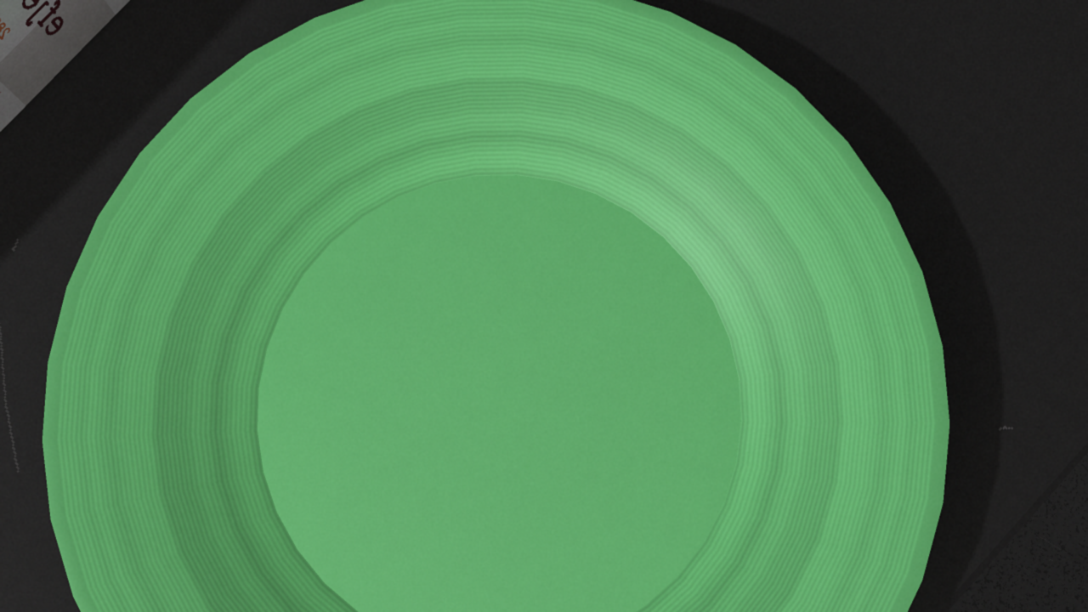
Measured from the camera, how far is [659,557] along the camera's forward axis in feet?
0.900

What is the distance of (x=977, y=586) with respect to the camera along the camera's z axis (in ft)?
3.313

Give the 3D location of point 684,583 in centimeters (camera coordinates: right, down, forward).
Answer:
(3.1, 6.1, 27.2)

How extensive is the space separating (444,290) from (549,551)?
0.211ft

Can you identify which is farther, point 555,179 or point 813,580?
point 555,179

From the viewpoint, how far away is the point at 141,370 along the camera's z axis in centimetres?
27.3

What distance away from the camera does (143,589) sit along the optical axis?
260 millimetres

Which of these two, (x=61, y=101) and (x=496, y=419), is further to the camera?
(x=61, y=101)

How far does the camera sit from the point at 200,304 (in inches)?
11.02

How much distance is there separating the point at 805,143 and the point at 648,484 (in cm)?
8.4

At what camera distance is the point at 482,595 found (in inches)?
10.73

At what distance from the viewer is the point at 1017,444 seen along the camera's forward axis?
11.19 inches

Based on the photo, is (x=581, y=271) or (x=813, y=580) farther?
(x=581, y=271)

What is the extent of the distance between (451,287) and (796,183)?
82 millimetres

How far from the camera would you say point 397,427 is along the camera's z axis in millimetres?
281

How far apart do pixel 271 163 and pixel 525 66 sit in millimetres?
63

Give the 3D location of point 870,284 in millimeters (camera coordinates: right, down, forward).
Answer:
(72, -5, 274)

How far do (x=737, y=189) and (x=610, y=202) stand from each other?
0.098 ft

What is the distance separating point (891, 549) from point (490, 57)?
14.1 centimetres

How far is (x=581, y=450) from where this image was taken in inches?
11.01

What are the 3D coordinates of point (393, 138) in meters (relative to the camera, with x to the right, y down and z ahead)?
(-0.035, -0.039, 0.291)
